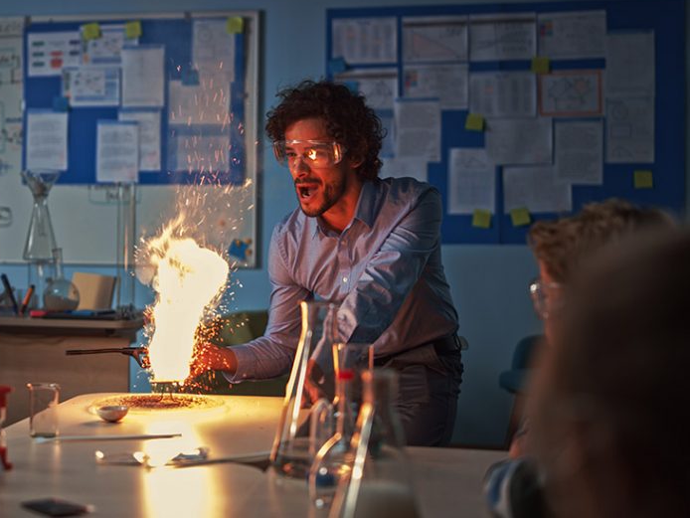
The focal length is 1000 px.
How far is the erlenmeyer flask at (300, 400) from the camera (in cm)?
167.4
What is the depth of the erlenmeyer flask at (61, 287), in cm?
416.4
